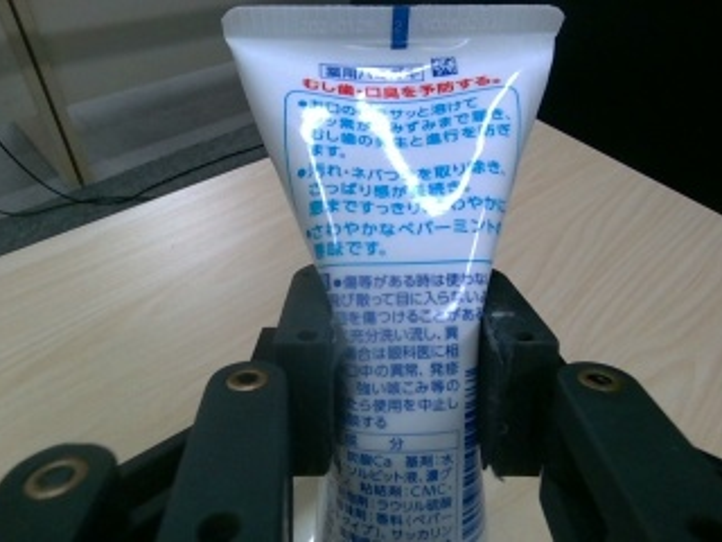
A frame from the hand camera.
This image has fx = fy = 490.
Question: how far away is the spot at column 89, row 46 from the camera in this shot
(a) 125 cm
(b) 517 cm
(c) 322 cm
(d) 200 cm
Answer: a

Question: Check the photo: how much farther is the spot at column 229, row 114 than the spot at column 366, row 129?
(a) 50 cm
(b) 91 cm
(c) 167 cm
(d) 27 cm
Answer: c

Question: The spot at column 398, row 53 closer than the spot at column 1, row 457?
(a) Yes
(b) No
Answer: a

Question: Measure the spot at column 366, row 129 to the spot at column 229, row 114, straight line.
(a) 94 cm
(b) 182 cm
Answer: b

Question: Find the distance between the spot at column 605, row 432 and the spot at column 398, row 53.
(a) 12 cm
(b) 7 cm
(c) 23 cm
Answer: b

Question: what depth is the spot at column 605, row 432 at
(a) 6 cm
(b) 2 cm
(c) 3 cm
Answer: a

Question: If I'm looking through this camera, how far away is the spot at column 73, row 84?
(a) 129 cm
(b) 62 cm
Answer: a

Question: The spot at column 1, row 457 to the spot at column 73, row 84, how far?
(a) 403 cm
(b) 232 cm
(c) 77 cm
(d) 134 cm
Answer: d

